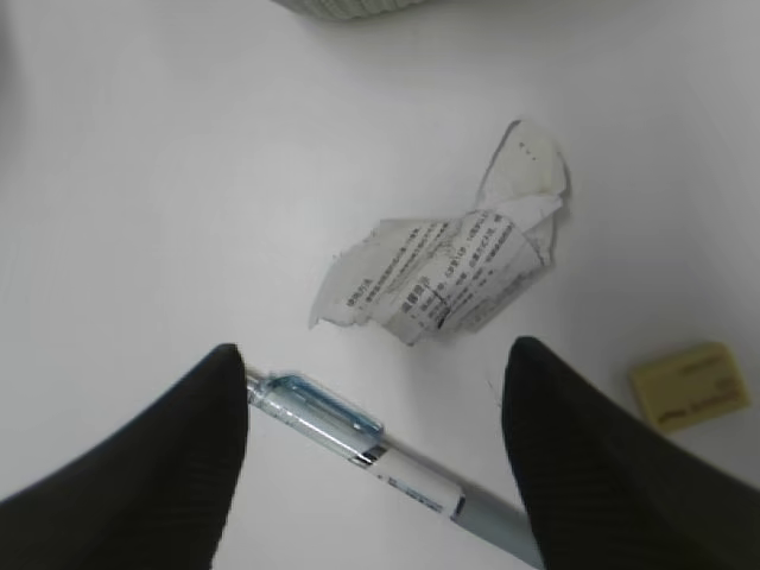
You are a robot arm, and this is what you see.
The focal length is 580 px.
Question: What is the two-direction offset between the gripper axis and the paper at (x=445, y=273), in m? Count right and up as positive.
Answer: [+0.021, +0.000]

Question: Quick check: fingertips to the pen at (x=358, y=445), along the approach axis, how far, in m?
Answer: 0.060

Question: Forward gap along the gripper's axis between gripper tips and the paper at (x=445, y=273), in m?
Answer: 0.053

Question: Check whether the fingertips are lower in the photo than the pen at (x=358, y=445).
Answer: no

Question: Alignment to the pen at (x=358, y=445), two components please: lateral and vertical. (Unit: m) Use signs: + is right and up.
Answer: [-0.006, -0.070]

